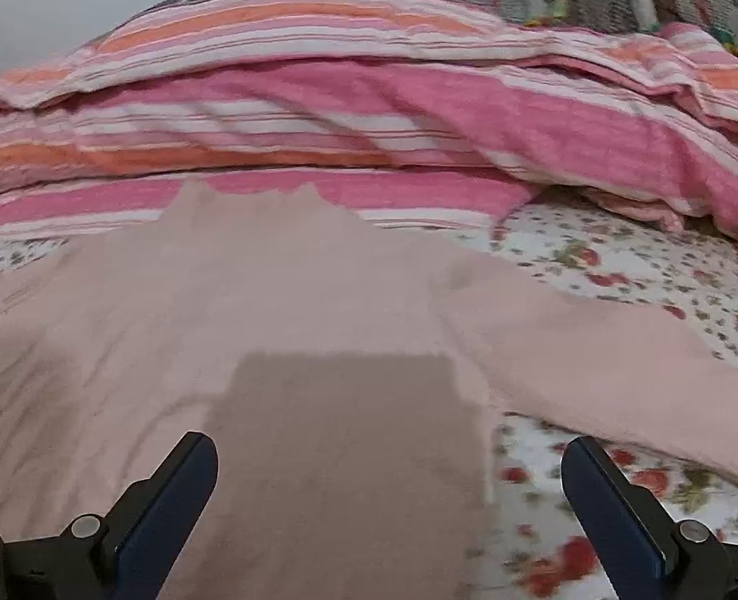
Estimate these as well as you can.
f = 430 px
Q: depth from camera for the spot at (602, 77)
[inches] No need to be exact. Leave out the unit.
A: 13
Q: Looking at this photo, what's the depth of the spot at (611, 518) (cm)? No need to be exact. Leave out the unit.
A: 7
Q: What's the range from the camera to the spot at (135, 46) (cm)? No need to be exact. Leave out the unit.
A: 37
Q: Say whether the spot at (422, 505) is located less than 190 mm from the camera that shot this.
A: Yes
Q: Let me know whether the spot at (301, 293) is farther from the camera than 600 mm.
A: No
